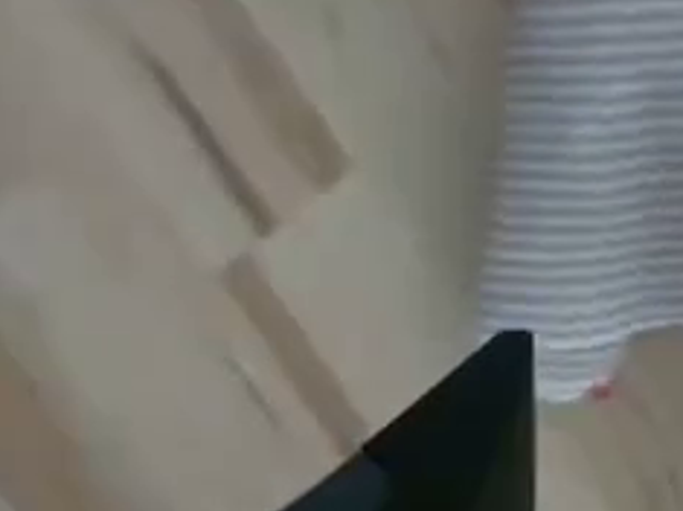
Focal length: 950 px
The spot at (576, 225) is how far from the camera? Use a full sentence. Along the camera's viewing axis, the spot at (576, 225) is 0.174 metres out.
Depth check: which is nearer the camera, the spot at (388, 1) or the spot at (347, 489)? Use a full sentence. Comparing the spot at (388, 1) and the spot at (347, 489), the smaller distance from the camera belongs to the spot at (347, 489).
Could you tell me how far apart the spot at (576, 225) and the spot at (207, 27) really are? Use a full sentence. The spot at (207, 27) lies at a distance from the spot at (576, 225) of about 0.086 metres.
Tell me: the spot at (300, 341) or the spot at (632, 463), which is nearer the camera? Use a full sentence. Depth-wise, of the spot at (300, 341) and the spot at (632, 463), the nearer is the spot at (632, 463).
